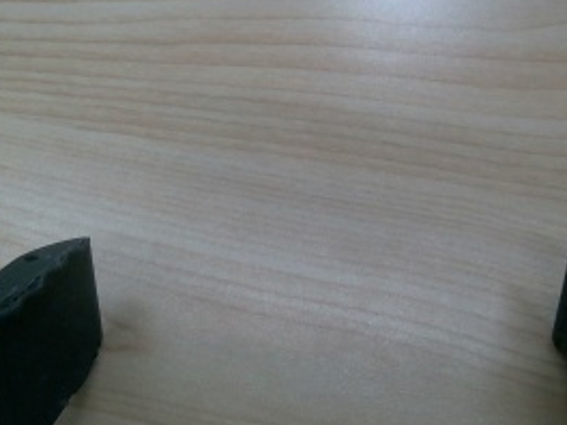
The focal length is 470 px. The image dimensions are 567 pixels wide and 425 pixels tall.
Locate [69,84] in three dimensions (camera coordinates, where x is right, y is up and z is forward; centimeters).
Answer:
(-5.9, 3.5, 13.0)

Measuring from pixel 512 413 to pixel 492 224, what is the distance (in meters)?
0.04

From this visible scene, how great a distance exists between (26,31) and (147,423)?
118 mm

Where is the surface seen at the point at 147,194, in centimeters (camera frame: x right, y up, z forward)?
(-3.3, 0.4, 11.3)

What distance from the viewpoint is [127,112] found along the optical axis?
0.409 ft

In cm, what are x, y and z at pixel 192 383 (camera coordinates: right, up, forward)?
(-1.8, -3.4, 9.3)

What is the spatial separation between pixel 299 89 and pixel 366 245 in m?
0.05

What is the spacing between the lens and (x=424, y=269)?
0.339 feet

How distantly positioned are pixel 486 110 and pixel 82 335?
0.11 meters

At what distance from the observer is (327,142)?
0.12 metres

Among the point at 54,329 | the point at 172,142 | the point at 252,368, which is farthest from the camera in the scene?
the point at 172,142

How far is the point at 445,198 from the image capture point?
0.11 meters

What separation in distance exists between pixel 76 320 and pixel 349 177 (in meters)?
0.07

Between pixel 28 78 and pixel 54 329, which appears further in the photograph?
pixel 28 78

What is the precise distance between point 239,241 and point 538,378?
69 millimetres

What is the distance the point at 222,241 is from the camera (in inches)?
4.22

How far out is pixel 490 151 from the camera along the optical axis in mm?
118

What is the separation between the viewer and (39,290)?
68 millimetres

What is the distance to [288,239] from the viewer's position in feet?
0.35

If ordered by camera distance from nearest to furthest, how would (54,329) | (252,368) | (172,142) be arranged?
(54,329)
(252,368)
(172,142)

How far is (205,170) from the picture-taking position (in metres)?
0.12

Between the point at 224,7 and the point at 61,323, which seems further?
the point at 224,7
